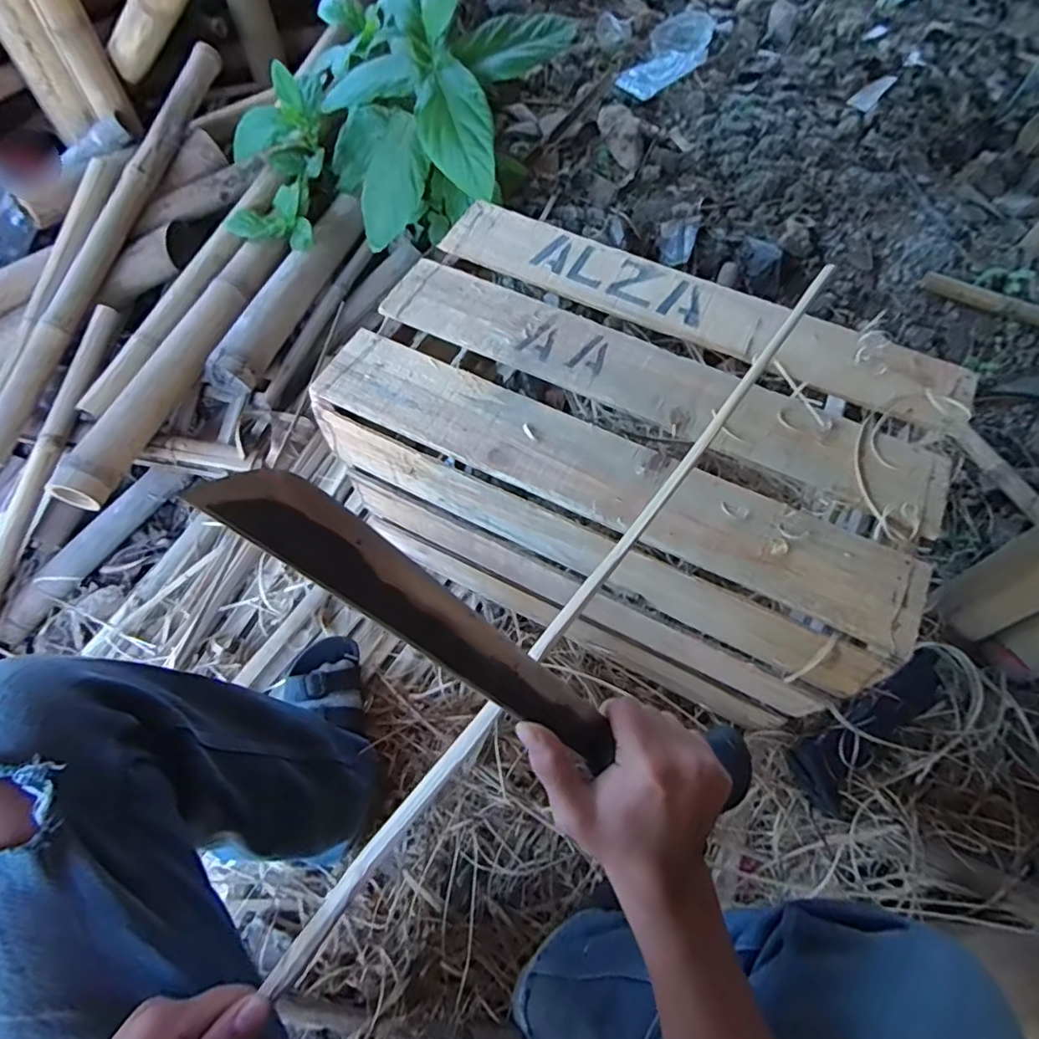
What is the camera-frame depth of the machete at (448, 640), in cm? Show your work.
Edge pixels: (197, 483), (742, 798)
Actual size parallel to the image plane ≈ 37.5 cm
Size in the image = √((742 - 197)² + (798 - 483)²) = 629 px
Focal length ≈ 580 px
Depth = focal length · actual size / size in the image = 580 · 37.5 / 629 = 34.6 cm
